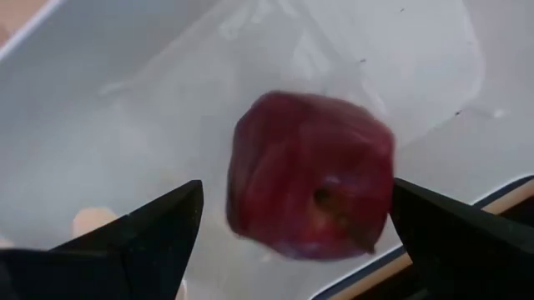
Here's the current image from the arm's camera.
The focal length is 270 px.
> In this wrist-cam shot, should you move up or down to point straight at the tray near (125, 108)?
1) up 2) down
1)
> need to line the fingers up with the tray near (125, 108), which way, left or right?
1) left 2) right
1)
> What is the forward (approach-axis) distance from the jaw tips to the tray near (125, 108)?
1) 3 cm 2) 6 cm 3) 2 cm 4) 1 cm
2)
